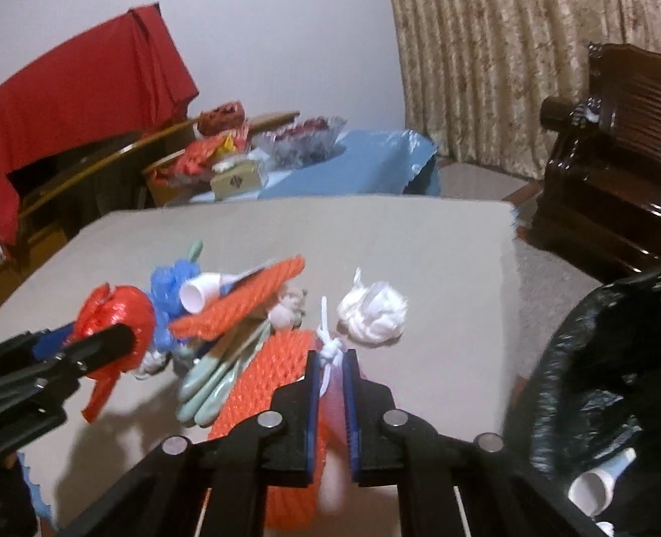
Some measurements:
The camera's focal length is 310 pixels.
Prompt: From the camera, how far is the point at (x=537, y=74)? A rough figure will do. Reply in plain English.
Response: The z-distance from the camera to the point at (x=537, y=74) is 130 cm.

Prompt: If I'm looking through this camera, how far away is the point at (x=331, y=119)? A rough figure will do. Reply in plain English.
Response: The point at (x=331, y=119) lies at roughly 82 cm from the camera.

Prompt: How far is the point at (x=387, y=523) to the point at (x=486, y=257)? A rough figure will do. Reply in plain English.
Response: The segment joining the point at (x=387, y=523) and the point at (x=486, y=257) has a length of 29 cm.

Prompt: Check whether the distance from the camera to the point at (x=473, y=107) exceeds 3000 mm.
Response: no

